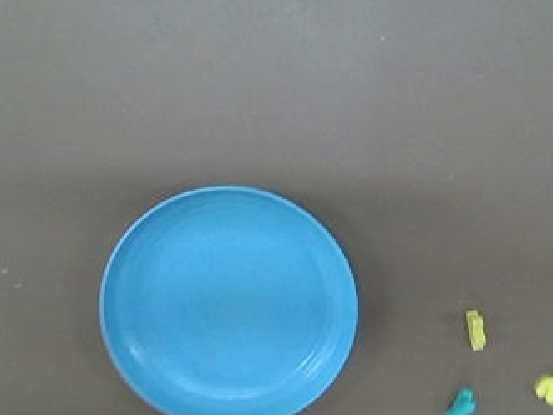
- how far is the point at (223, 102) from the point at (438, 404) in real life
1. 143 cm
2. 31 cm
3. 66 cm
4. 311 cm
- 2.
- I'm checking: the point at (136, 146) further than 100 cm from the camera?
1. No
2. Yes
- 1.
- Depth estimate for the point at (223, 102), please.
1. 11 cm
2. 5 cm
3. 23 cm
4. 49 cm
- 4.
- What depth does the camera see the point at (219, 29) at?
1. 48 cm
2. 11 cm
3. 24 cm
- 1.
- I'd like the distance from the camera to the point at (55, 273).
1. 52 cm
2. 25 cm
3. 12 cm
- 1.
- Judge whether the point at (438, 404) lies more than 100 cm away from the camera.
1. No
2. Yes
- 1.
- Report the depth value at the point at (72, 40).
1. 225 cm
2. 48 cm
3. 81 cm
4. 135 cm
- 2.
